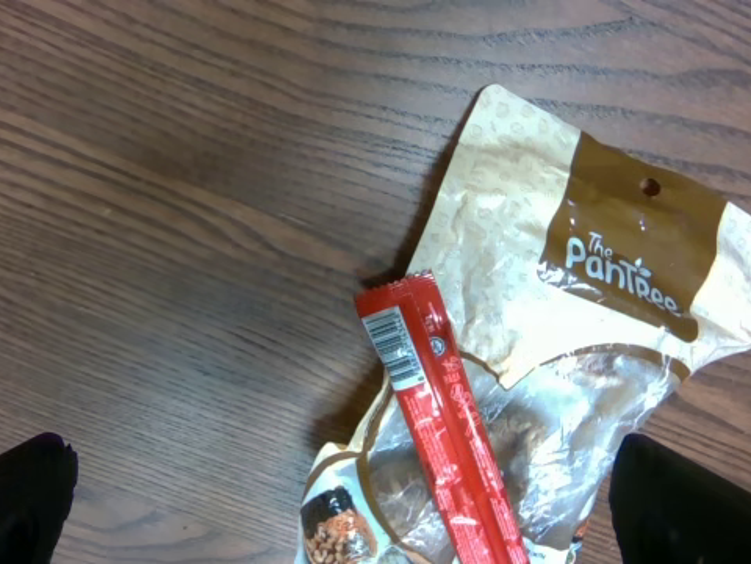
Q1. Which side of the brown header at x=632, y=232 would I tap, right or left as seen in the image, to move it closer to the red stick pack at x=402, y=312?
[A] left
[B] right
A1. [B] right

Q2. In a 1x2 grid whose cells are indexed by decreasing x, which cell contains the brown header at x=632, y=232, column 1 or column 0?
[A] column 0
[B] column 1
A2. [A] column 0

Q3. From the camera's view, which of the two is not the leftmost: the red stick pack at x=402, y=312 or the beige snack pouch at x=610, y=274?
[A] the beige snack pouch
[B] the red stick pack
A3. [A] the beige snack pouch

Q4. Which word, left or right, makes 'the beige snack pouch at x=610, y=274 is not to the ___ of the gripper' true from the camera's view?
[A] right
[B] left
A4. [B] left

